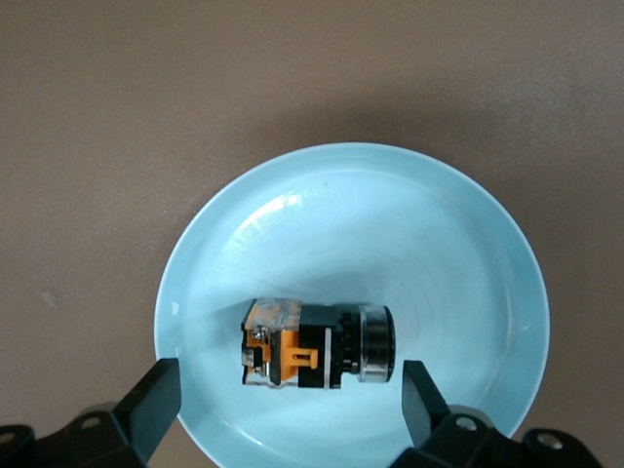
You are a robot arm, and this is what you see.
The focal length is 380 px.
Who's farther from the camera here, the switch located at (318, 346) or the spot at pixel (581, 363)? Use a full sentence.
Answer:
Comparing how far the switch located at (318, 346) and the spot at pixel (581, 363) are from the camera, the farther is the spot at pixel (581, 363).
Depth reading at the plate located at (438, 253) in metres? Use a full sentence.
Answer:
The estimated depth of the plate located at (438, 253) from the camera is 0.179 metres.
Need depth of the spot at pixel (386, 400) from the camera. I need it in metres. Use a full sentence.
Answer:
Measured from the camera, the spot at pixel (386, 400) is 0.195 metres away.
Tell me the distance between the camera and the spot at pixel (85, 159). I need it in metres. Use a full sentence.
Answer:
The photo places the spot at pixel (85, 159) at a depth of 0.182 metres.
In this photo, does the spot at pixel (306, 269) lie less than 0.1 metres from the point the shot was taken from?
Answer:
No
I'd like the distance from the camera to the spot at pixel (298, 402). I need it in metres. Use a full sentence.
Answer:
Relative to the camera, the spot at pixel (298, 402) sits at a depth of 0.196 metres.
